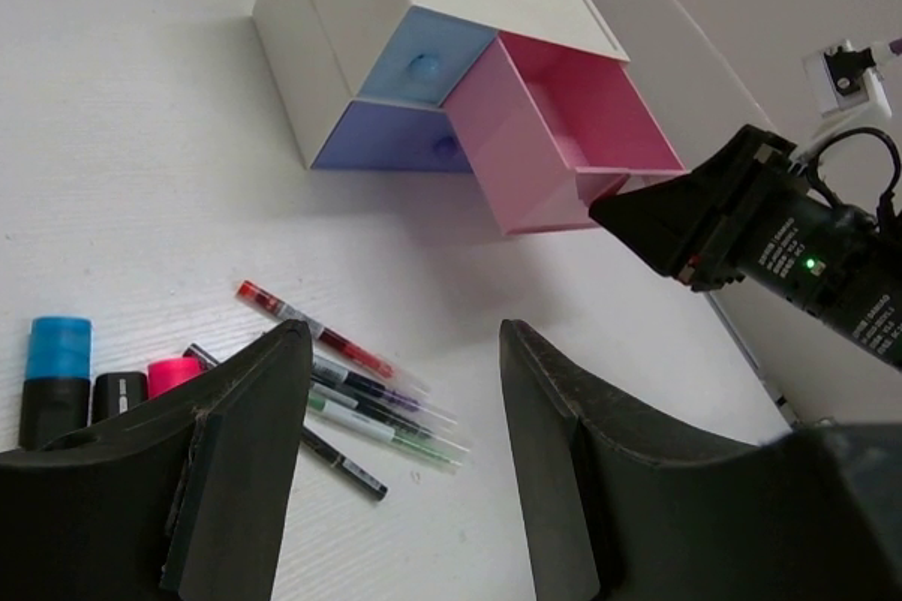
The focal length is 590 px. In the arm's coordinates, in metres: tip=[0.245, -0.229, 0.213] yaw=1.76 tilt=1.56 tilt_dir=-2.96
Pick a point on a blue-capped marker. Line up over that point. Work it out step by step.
Blue-capped marker: at (56, 379)
Going straight down, the gripper lands at: (204, 520)
Offset right in the picture ≈ -0.084 m
Offset up in the picture ≈ 0.048 m
Picture right, in the arm's axes = (cos(yaw), sin(yaw)) = (cos(1.76), sin(1.76)) = (-0.188, 0.982)
Picture up, in the arm's axes = (-sin(yaw), cos(yaw)) = (-0.982, -0.188)
Move = offset right · picture right + offset up · picture up = -0.084 · (-0.188, 0.982) + 0.048 · (-0.982, -0.188) = (-0.031, -0.092) m
New position = tip + move = (0.245, -0.229) + (-0.031, -0.092) = (0.214, -0.321) m
Length of the move = √((-0.031)² + (-0.092)²) = 0.097 m
Lined up before the move (within 0.02 m)? 0.097 ≥ 0.02, so no
